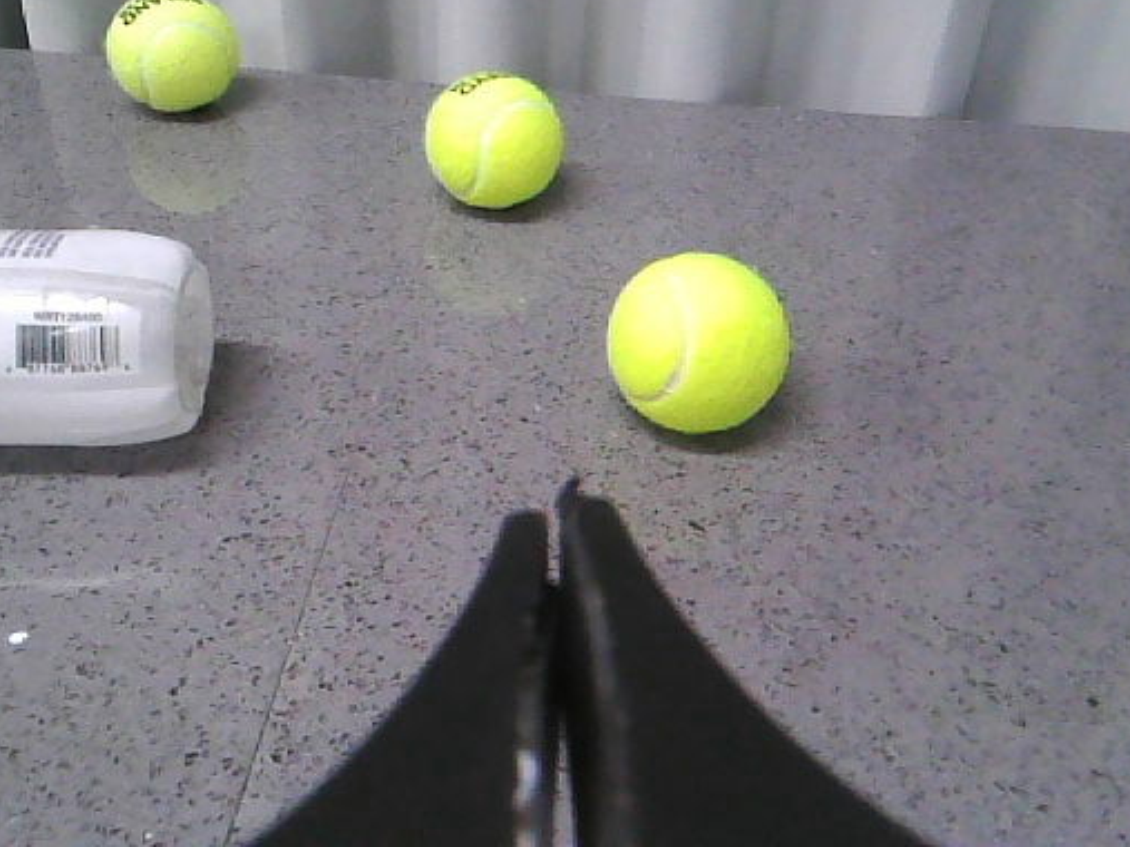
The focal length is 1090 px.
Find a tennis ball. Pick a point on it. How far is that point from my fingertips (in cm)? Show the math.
Where the fingertips would meet: pixel (569, 587), depth ≈ 11.7 cm
Tennis ball: pixel (698, 328), depth ≈ 37.8 cm
Ahead = object depth - fingertip depth = 37.8 - 11.7 = 26.1 cm
Right of the fingertips ≈ 5.1 cm
Down from the fingertips ≈ -1.7 cm
Straight-line distance = sqrt(ahead^2 + right^2 + down^2) = sqrt(26.1^2 + 5.1^2 + (-1.7)^2) = 26.6 cm
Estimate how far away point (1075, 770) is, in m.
0.30
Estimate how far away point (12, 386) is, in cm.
35.7
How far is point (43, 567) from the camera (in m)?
0.34
